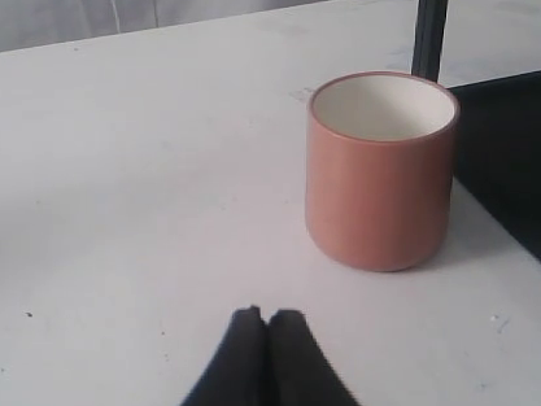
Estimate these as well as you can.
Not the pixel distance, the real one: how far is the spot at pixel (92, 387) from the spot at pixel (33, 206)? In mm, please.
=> 169 mm
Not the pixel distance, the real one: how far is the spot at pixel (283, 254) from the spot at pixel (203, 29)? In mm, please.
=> 386 mm
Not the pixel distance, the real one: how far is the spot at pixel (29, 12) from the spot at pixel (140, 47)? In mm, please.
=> 182 mm
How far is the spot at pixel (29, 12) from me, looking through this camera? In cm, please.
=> 74.0 cm
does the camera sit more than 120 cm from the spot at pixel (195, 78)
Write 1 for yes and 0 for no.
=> 0
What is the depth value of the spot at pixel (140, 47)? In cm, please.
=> 65.5 cm
